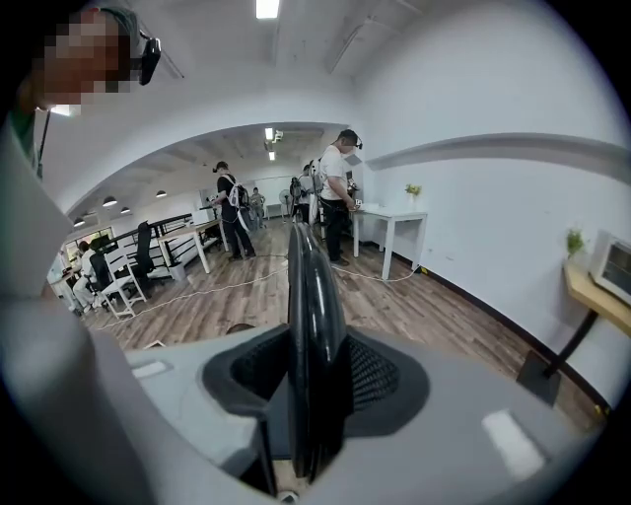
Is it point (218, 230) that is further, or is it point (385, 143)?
point (218, 230)

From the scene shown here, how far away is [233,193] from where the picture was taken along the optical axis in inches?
89.88

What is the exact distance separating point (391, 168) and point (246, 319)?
8.701ft

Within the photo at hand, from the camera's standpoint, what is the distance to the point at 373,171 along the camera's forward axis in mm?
2315

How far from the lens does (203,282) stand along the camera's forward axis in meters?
1.92

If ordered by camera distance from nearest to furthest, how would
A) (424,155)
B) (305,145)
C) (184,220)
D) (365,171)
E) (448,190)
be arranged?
(448,190), (424,155), (365,171), (184,220), (305,145)

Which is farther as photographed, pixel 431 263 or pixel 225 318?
pixel 431 263

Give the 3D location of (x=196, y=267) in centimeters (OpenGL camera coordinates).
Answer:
(-234.3, -32.5, -244.5)

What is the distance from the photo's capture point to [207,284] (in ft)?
6.11

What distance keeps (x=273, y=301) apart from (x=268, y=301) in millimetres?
58

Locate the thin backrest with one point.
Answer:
[311,285]

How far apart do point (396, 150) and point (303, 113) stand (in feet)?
5.13

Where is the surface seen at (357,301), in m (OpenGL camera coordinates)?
(0.406, -0.494, -1.393)

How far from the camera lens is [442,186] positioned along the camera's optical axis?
1234 mm

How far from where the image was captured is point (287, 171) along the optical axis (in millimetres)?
5723

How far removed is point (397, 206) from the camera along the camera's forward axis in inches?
76.77

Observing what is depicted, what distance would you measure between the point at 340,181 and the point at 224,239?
9.528ft

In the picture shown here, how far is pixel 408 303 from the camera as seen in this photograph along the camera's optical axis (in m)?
1.26

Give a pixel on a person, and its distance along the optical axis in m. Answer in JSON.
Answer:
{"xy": [336, 187], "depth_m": 1.602}
